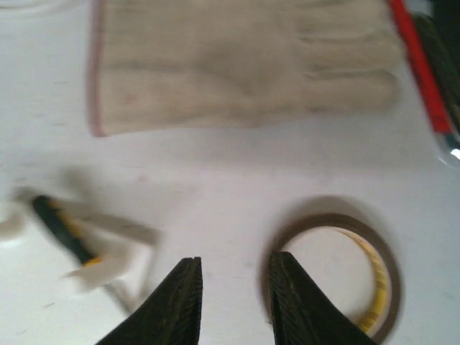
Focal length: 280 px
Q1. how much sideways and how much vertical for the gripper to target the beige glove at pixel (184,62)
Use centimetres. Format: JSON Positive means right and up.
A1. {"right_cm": -3.8, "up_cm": 5.0}

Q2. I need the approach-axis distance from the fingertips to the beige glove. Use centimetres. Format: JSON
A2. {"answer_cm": 16.1}

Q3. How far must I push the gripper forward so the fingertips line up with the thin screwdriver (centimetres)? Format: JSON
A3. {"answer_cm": 7.1}

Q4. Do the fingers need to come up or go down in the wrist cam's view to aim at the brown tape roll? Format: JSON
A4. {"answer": "down"}

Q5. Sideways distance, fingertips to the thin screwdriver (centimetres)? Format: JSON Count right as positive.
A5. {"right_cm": -10.6}

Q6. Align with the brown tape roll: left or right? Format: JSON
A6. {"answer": "right"}

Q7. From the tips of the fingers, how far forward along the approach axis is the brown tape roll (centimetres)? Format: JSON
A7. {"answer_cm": 5.4}

